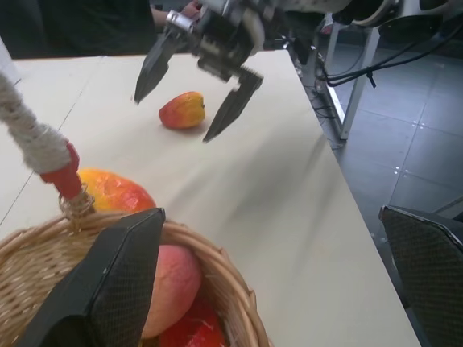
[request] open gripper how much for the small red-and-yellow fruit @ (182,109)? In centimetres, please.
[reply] 4.9
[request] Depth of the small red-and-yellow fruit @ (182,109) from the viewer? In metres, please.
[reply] 0.455
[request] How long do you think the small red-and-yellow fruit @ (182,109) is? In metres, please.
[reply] 0.069
